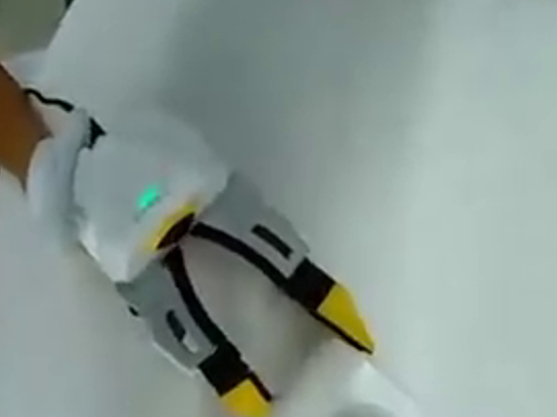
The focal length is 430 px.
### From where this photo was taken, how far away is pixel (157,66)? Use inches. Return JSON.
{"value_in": 12.9}

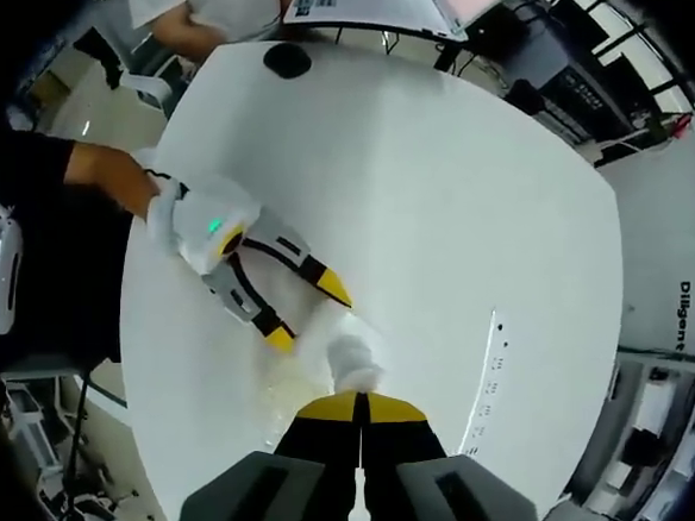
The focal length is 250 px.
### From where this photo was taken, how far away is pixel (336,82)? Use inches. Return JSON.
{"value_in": 12.6}

